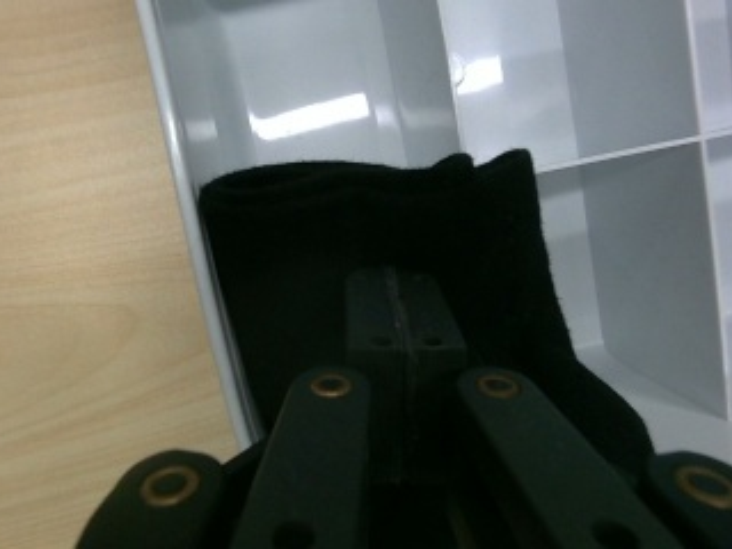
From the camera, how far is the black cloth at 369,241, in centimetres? 10.9 centimetres, roughly.
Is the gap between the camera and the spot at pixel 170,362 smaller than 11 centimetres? no
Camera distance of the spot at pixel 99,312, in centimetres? Its depth is about 16.3 centimetres.
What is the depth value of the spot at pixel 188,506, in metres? That's 0.051 metres.
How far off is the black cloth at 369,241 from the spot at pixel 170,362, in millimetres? Looks like 98 millimetres.
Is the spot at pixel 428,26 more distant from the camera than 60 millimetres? yes
